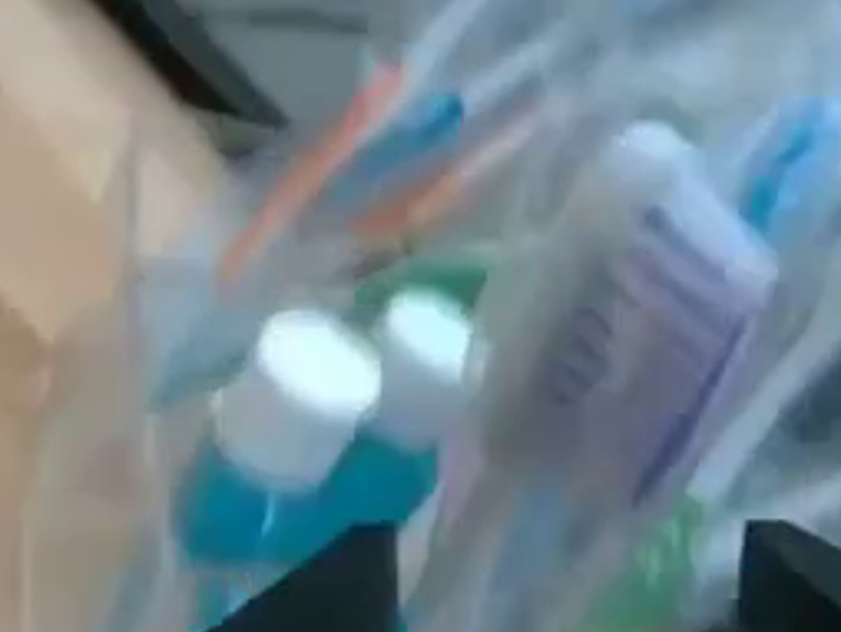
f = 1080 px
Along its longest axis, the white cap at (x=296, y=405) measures 0.030 m.
